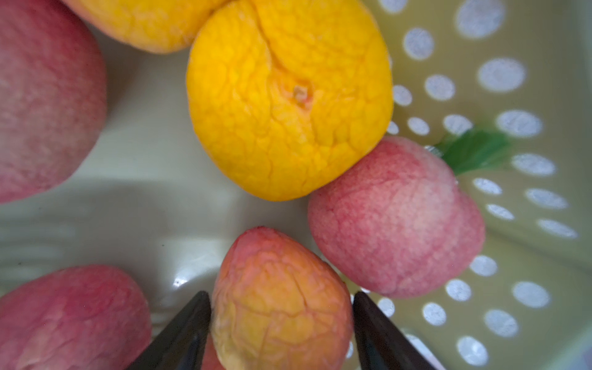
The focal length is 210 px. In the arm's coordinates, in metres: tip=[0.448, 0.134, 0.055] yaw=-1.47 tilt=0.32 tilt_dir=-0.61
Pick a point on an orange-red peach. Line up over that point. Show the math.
Orange-red peach: at (281, 275)
Where the gripper would land: (284, 303)
Error right in the image ≈ -0.003 m
Error up in the image ≈ 0.020 m
Image right, in the arm's axes = (cos(yaw), sin(yaw)) = (cos(-1.47), sin(-1.47)) = (0.101, -0.995)
Image up, in the arm's axes = (-sin(yaw), cos(yaw)) = (0.995, 0.101)
Move = error right * image right + error up * image up = -0.003 * (0.101, -0.995) + 0.020 * (0.995, 0.101) = (0.020, 0.005) m
Goal = tip + move = (0.448, 0.134) + (0.020, 0.005) = (0.468, 0.139) m
Distance to move = sqrt(0.020^2 + 0.005^2) = 0.021 m
Lined up to begin with (within 0.02 m)? 0.021 >= 0.02, so no
